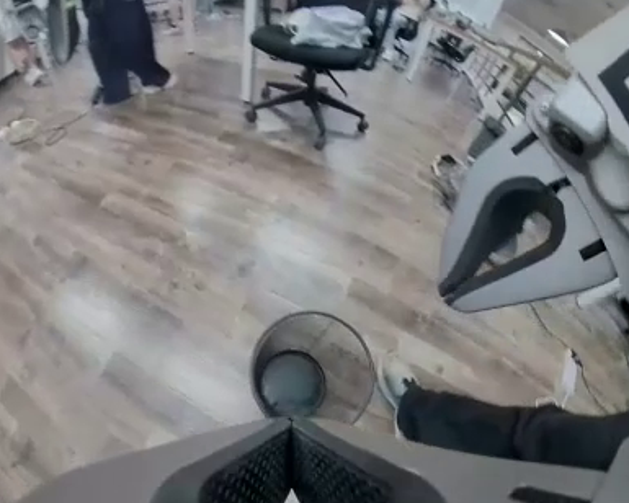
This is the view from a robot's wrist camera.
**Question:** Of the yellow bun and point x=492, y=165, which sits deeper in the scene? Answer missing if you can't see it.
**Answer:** missing

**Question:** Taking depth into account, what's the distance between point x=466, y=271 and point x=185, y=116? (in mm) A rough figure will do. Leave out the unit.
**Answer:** 1561

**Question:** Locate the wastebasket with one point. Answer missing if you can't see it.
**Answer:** x=312, y=368

